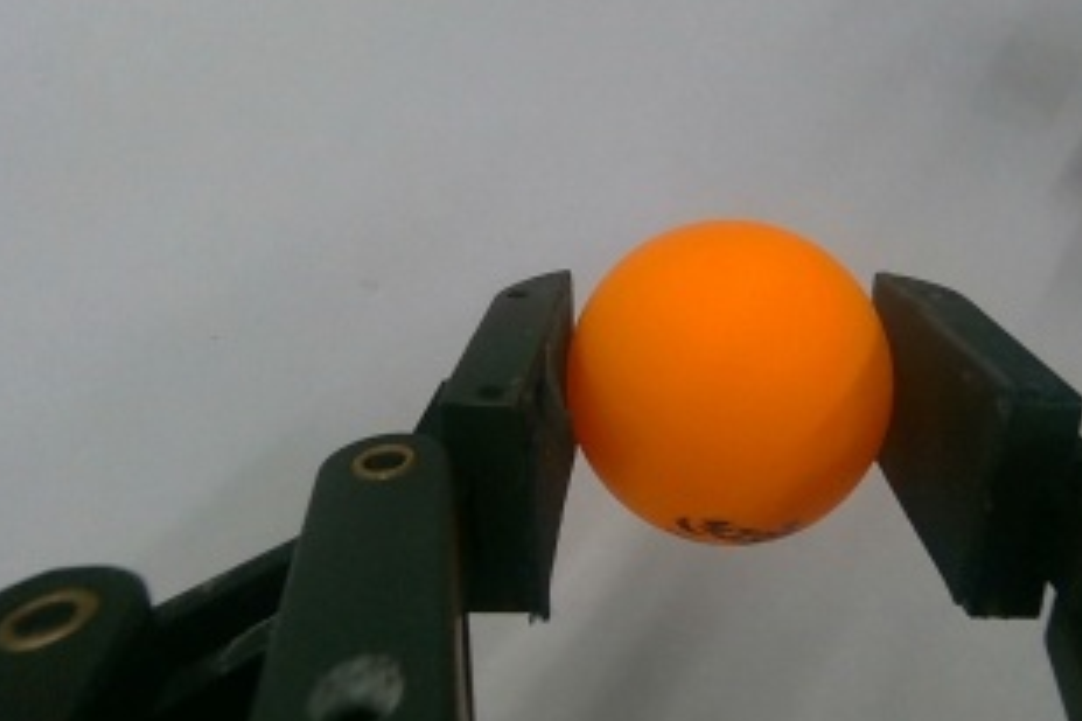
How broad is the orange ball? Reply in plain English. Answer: Roughly 3.8 cm.
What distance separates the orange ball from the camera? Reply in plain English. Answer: Estimated at 8.2 cm.
